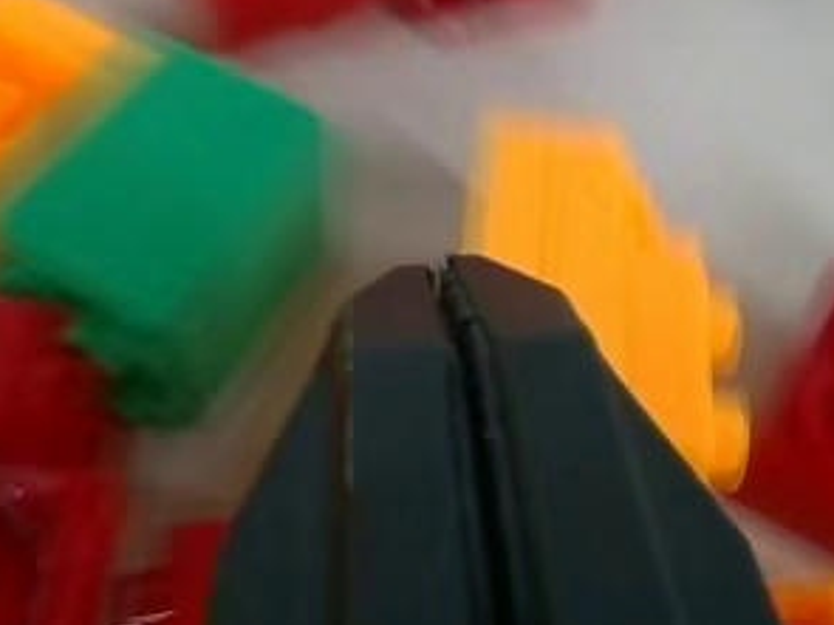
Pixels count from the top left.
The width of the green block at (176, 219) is 4.0 centimeters.
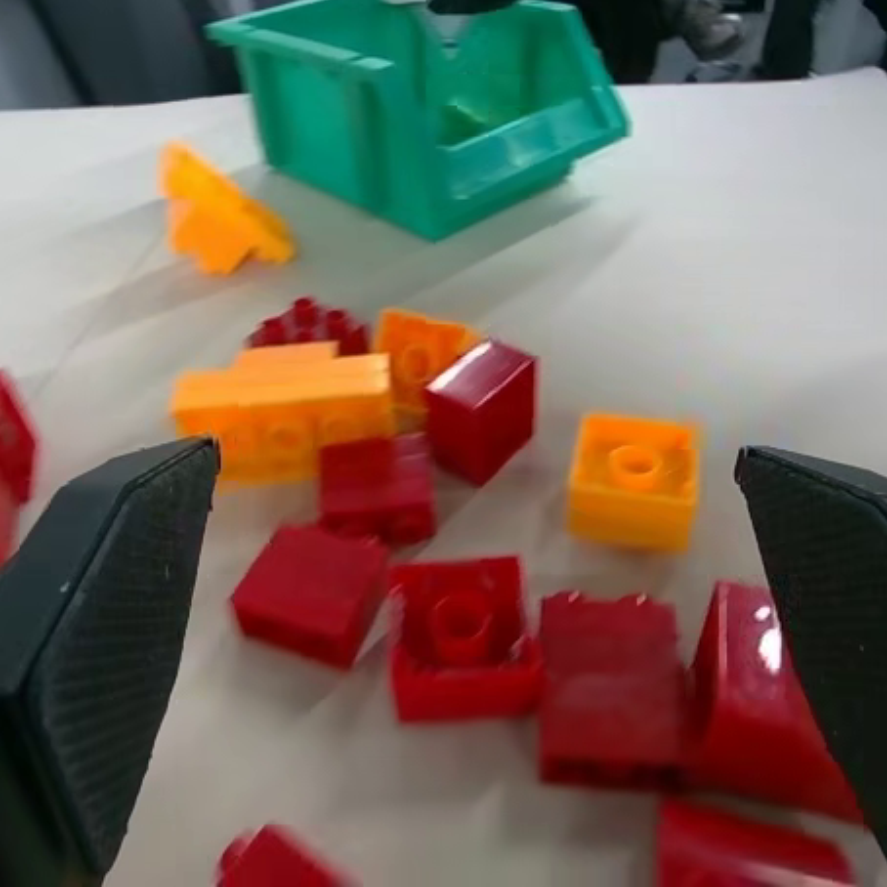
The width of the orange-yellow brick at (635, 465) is 3.4 centimeters.
